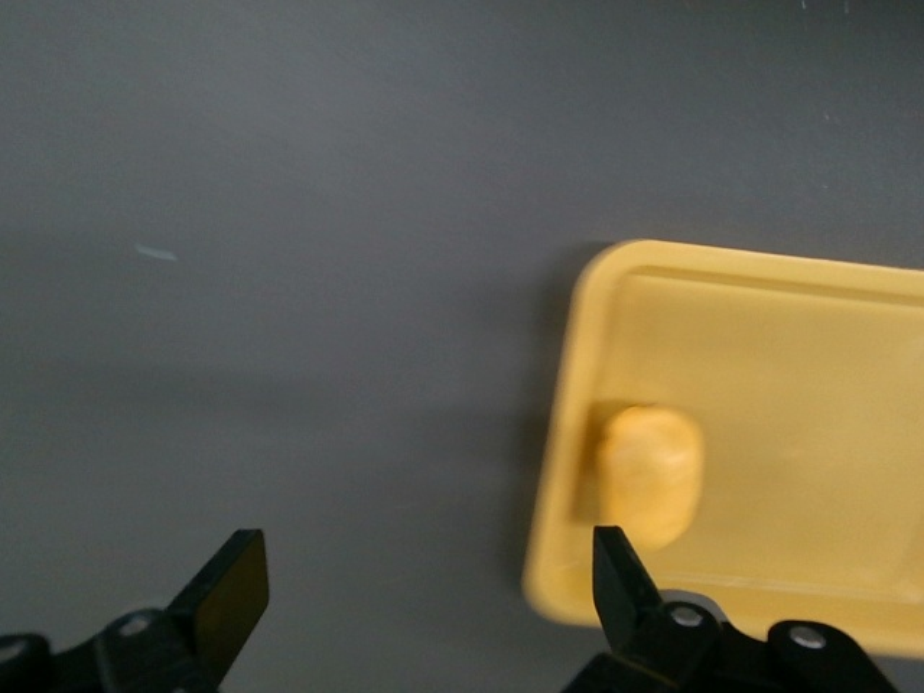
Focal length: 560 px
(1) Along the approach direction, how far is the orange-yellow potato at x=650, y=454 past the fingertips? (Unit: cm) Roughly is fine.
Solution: 16
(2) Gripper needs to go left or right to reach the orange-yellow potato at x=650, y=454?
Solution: right
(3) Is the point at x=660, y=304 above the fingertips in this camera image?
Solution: yes
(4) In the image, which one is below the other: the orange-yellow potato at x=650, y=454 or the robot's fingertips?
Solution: the robot's fingertips
